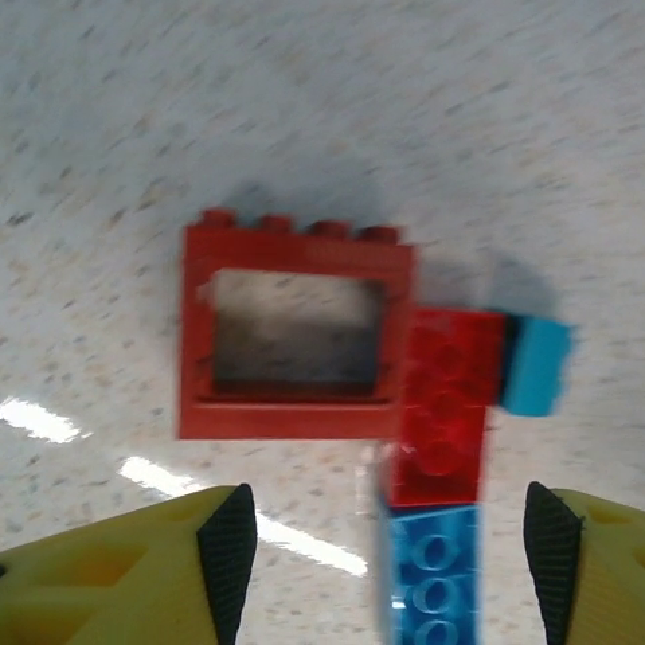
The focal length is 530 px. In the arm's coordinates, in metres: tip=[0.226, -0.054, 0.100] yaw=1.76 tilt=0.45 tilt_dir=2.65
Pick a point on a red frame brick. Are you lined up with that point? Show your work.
Red frame brick: pixel (297, 251)
Going straight down, the gripper lands at: (332, 417)
Offset right in the image ≈ -0.008 m
Offset up in the image ≈ 0.046 m
Image right, in the arm's axes = (cos(yaw), sin(yaw)) = (cos(1.76), sin(1.76)) = (-0.188, 0.982)
Image up, in the arm's axes = (-sin(yaw), cos(yaw)) = (-0.982, -0.188)
Move = offset right × image right + offset up × image up = -0.008 × (-0.188, 0.982) + 0.046 × (-0.982, -0.188) = (-0.044, -0.017) m
New position = tip + move = (0.226, -0.054) + (-0.044, -0.017) = (0.182, -0.071) m
Length of the move = √((-0.044)² + (-0.017)²) = 0.047 m
Lined up (within 0.02 m)? 0.047 ≥ 0.02, so no
